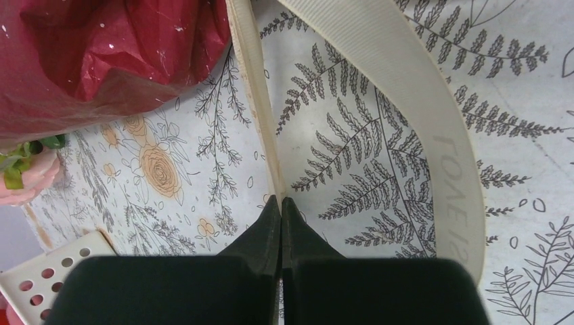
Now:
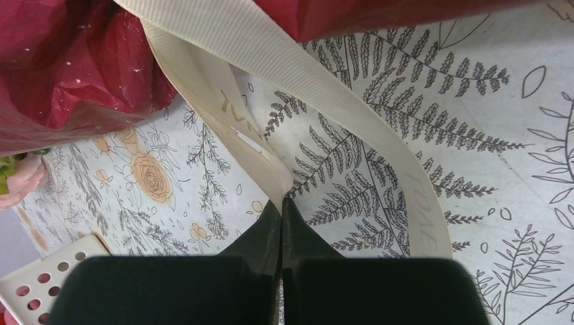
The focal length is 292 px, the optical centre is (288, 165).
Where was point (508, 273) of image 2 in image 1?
[539, 270]
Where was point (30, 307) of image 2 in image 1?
[32, 302]
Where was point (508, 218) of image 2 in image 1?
[542, 210]
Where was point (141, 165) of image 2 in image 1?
[149, 158]
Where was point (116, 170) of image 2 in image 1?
[123, 163]
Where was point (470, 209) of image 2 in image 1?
[499, 200]
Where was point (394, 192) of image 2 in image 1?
[416, 183]
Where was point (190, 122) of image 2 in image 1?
[202, 112]
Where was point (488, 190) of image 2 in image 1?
[520, 179]
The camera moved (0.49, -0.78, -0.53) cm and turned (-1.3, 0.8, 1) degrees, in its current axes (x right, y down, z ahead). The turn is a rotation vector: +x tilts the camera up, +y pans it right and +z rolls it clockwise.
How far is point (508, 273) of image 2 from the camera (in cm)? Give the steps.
In image 1: (539, 270)
Lens distortion: small
With the camera's turn undone = (539, 270) rotated by (1.3, -0.8, -1) degrees = (532, 257)
Shift in x = 532 − 508 = 24 px
Pixels from centre = 532 − 288 = 244 px
Depth = (focal length × move right − pixels from centre × move ahead) ÷ shift = (292 × 0.49 − 244 × (-0.53)) ÷ 24 = (143.08 − (-129.32)) ÷ 24 = 272.4 ÷ 24 = 11.3 cm
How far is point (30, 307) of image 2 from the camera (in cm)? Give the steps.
In image 1: (32, 302)
Lens distortion: small
With the camera's turn undone = (32, 302) rotated by (1.3, -0.8, -1) degrees = (30, 300)
Shift in y = 300 − 307 = -7 px, too small to triangulate
Depth ≈ 25.3 cm
